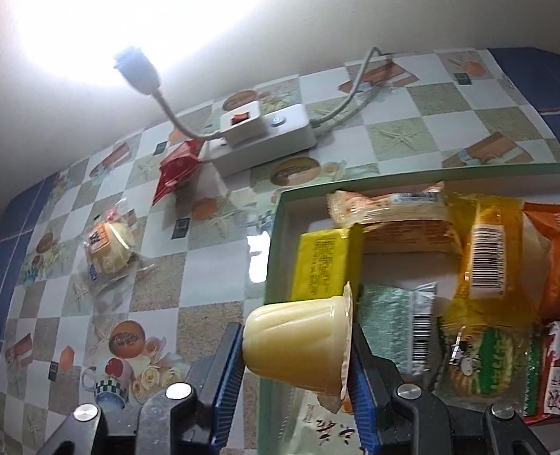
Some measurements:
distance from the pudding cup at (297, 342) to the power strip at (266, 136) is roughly 0.27 metres
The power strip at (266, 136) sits 0.33 metres from the camera.
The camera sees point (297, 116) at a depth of 0.33 metres.
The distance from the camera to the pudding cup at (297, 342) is 0.10 metres.
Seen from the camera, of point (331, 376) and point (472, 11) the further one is point (472, 11).
